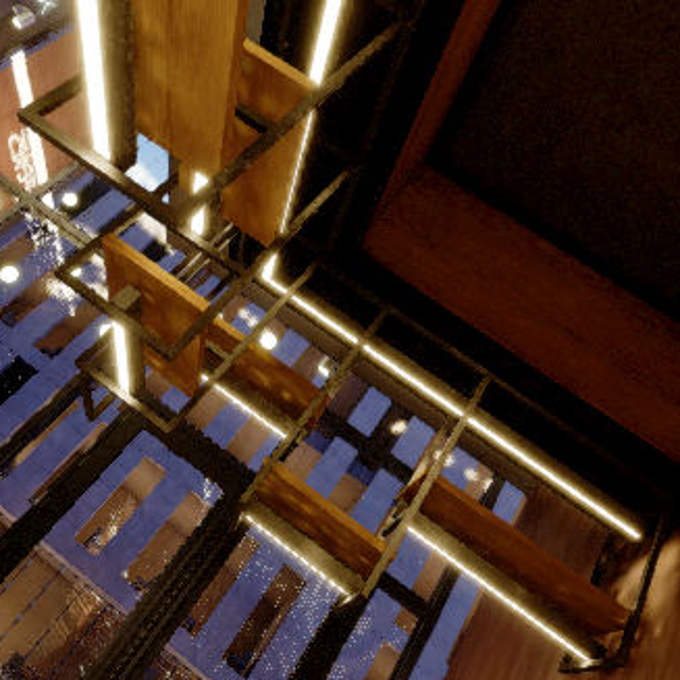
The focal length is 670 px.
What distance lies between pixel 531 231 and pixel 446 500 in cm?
162

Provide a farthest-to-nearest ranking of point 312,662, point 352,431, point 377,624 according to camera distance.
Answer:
1. point 377,624
2. point 352,431
3. point 312,662

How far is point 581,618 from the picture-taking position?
10.4 ft

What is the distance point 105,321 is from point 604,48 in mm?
24704

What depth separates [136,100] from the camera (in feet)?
5.20

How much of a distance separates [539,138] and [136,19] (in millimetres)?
2515

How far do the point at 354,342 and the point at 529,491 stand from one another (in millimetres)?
3082

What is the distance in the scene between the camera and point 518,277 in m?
3.59

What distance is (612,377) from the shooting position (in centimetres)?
342

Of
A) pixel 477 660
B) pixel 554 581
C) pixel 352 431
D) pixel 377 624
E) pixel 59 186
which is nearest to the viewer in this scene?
pixel 554 581

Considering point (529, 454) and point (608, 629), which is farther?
point (529, 454)

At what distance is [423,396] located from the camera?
3818 mm

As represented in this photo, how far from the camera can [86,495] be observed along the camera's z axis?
22.4 meters

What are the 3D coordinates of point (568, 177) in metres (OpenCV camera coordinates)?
(1.20, -0.87, 3.47)

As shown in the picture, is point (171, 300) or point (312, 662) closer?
point (171, 300)

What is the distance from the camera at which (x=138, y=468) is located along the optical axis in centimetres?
2550

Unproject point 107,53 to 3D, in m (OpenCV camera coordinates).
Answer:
(-0.46, -0.57, 1.27)

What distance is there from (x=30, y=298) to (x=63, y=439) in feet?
38.7

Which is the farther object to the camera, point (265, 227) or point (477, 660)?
point (477, 660)

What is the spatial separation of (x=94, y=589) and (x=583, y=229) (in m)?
23.1

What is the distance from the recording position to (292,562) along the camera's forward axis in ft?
75.1

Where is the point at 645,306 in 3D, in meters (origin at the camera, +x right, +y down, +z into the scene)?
(1.68, -0.20, 3.70)

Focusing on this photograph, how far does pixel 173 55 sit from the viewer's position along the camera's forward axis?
4.59 ft
